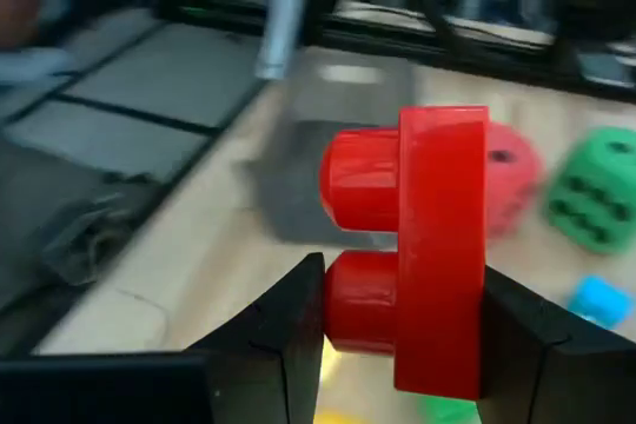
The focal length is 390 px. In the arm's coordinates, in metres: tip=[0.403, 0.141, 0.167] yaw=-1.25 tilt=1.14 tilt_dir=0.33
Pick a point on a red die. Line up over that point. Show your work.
Red die: at (509, 177)
Going straight down, the gripper lands at: (395, 273)
Offset right in the picture ≈ 0.098 m
Offset up in the picture ≈ 0.152 m
Picture right, in the arm's axes = (cos(yaw), sin(yaw)) = (cos(-1.25), sin(-1.25)) = (0.315, -0.949)
Picture up, in the arm's axes = (-sin(yaw), cos(yaw)) = (0.949, 0.315)
Move = offset right * picture right + offset up * picture up = 0.098 * (0.315, -0.949) + 0.152 * (0.949, 0.315) = (0.175, -0.045) m
New position = tip + move = (0.403, 0.141) + (0.175, -0.045) = (0.578, 0.096) m
Length of the move = sqrt(0.175^2 + (-0.045)^2) = 0.181 m
Lined up before moving (within 0.02 m)? 0.181 >= 0.02, so no
